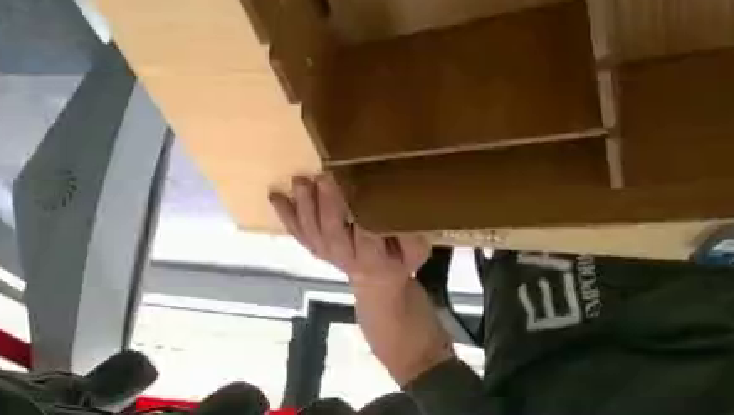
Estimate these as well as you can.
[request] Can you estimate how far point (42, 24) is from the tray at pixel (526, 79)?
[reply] 171.5 cm
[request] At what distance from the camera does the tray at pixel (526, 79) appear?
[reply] 26.7 cm
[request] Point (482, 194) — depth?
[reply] 28.8 cm
